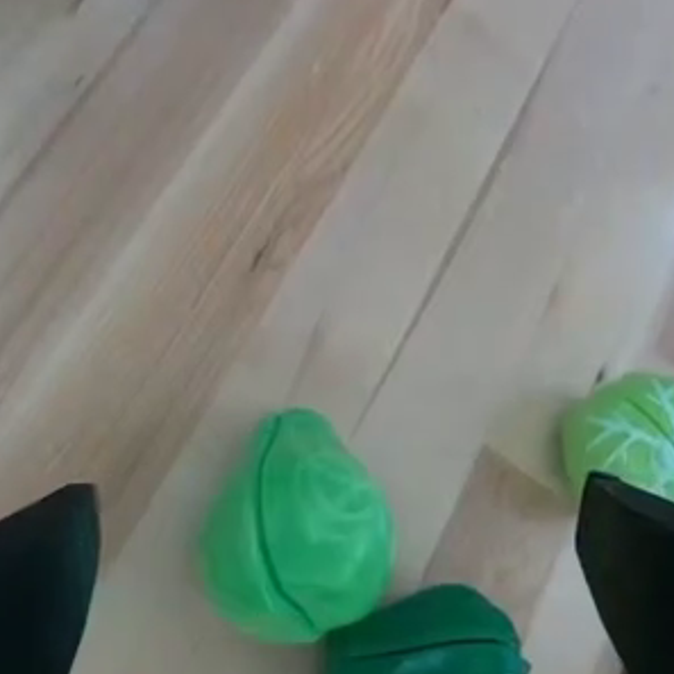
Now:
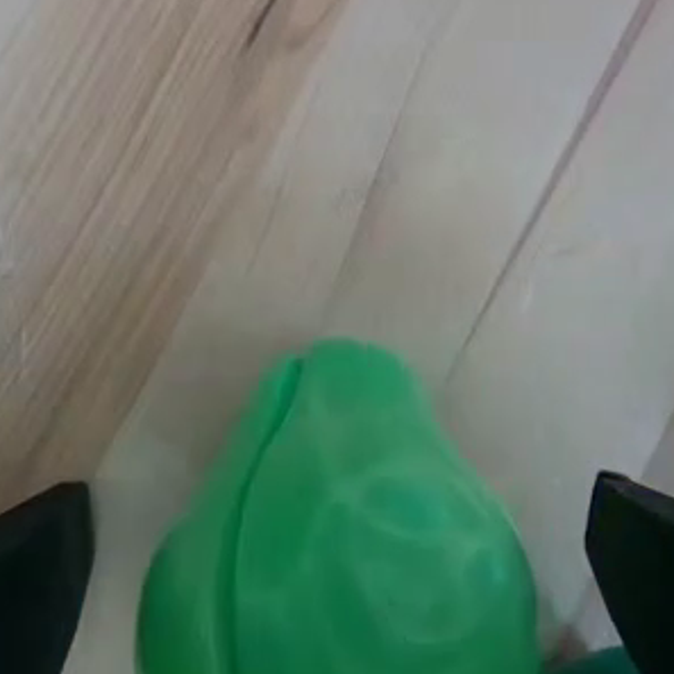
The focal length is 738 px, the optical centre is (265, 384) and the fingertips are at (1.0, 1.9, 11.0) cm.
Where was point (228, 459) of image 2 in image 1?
[244, 459]
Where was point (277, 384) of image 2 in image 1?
[270, 424]
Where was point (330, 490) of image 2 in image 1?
[302, 460]
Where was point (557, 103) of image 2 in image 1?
[404, 298]
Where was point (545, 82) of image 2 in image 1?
[399, 290]
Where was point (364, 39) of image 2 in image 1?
[309, 266]
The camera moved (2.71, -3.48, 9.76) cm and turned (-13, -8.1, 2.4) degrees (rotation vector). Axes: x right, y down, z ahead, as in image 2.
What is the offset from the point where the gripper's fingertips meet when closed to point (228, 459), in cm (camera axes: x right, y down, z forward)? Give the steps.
In image 1: (244, 459)
Lens distortion: small
Corrected for the turn = (244, 459) rotated by (13, 8.1, -2.4) degrees = (349, 289)
Disparity in y = 289 - 459 = -170 px
Pixels from centre = 289 - 384 = -95 px
Depth = (focal length · move down - pixels from centre · move ahead) / disparity = (738 · (-3.48) - (-95) · 9.76) / (-170) = (-2568.24 - (-927.2)) / (-170) = -1641.04 / (-170) = 9.7 cm
Right of the camera = (x - centre x) · depth / focal length = (228 - 265) · 9.7 / 738 = -0.5 cm
Down from the camera = (y - centre y) · depth / focal length = (459 - 384) · 9.7 / 738 = 1.0 cm
Offset = (right, down, depth) - fingertips = (-0.5, 1.0, 9.7) - (1.0, 1.9, 11.0) = (-1.5, -0.9, -1.3) cm
Between the fingers? maybe
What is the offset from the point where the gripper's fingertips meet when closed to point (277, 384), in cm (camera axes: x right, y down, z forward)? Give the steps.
In image 1: (270, 424)
Lens distortion: small
Corrected for the turn = (270, 424) rotated by (13, 8.1, -2.4) degrees = (375, 252)
Disparity in y = 252 - 384 = -132 px
Pixels from centre = 252 - 384 = -132 px
Depth = (focal length · move down - pixels from centre · move ahead) / disparity = (738 · (-3.48) - (-132) · 9.76) / (-132) = (-2568.24 - (-1288.32)) / (-132) = -1279.92 / (-132) = 9.7 cm
Right of the camera = (x - centre x) · depth / focal length = (277 - 265) · 9.7 / 738 = 0.2 cm
Down from the camera = (y - centre y) · depth / focal length = (384 - 384) · 9.7 / 738 = 0.0 cm
Offset = (right, down, depth) - fingertips = (0.2, 0.0, 9.7) - (1.0, 1.9, 11.0) = (-0.8, -1.9, -1.3) cm
Between the fingers? no
